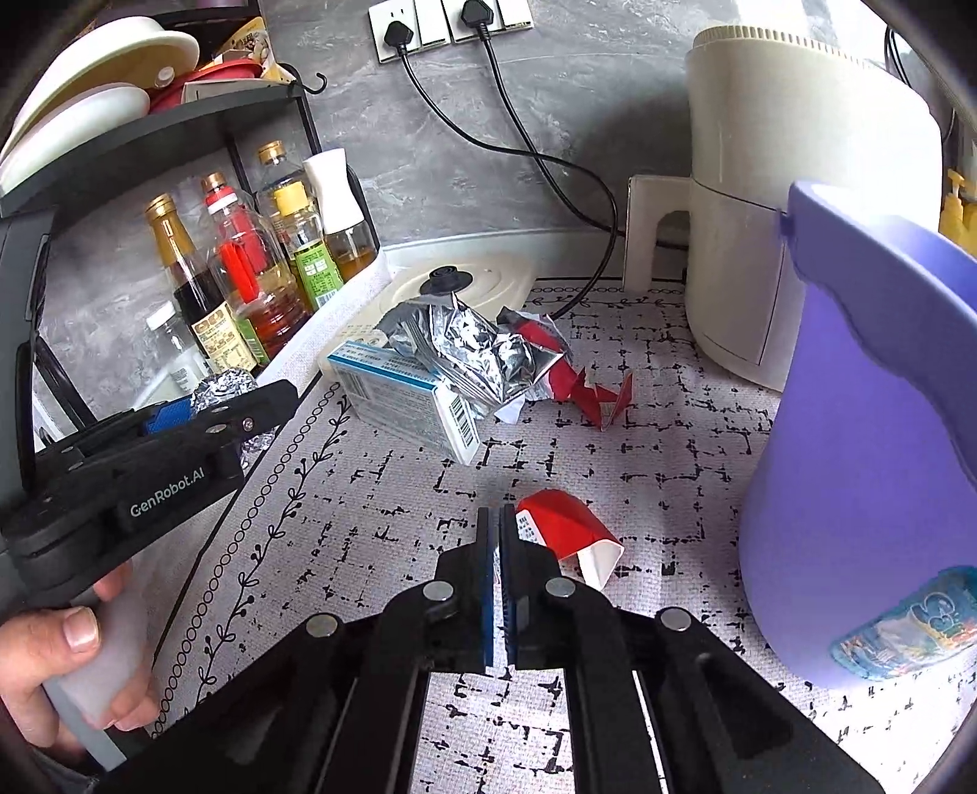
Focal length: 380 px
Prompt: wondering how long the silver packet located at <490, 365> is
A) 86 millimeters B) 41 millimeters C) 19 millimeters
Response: A)

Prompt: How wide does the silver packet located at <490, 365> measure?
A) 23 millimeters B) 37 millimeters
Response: B)

